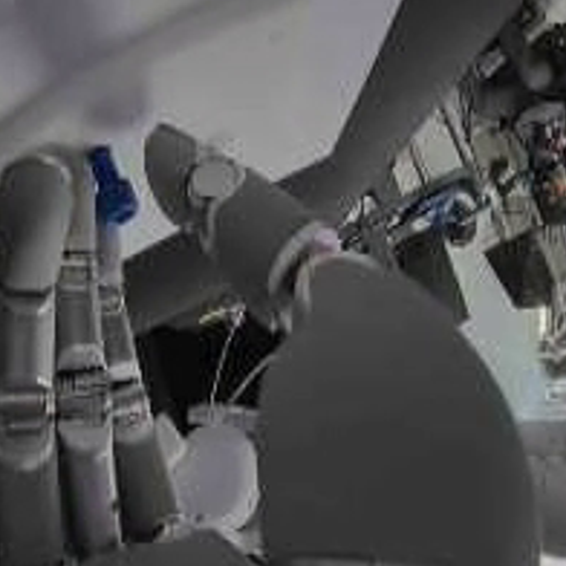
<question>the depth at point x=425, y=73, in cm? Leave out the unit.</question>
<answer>22.7</answer>
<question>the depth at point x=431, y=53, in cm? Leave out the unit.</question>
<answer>20.4</answer>
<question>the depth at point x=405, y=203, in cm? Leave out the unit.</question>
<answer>126.5</answer>
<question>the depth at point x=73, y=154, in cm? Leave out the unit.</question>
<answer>11.2</answer>
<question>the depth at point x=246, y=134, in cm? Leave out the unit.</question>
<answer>17.2</answer>
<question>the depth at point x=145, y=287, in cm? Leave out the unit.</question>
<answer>36.7</answer>
